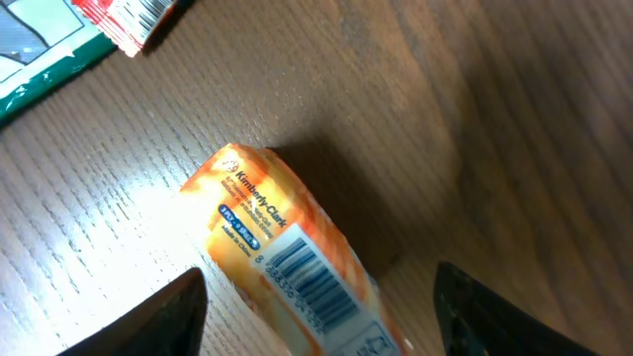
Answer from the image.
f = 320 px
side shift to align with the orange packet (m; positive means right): -0.010
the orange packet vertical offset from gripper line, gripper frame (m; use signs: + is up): 0.021
